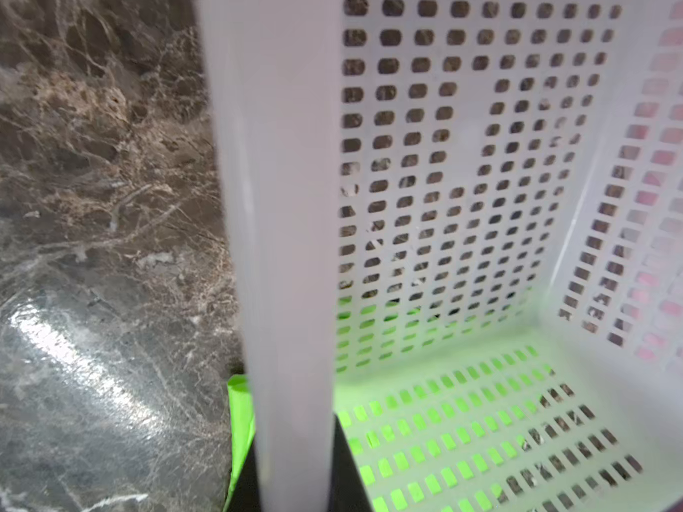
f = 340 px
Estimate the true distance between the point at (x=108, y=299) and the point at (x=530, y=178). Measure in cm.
22.8 cm

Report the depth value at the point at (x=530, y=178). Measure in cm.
20.1 cm

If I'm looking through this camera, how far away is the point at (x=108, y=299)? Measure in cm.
14.5 cm

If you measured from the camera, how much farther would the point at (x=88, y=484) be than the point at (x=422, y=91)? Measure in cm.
2.5 cm

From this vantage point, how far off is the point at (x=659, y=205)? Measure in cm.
19.7 cm

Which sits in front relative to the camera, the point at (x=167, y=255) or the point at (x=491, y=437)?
the point at (x=167, y=255)

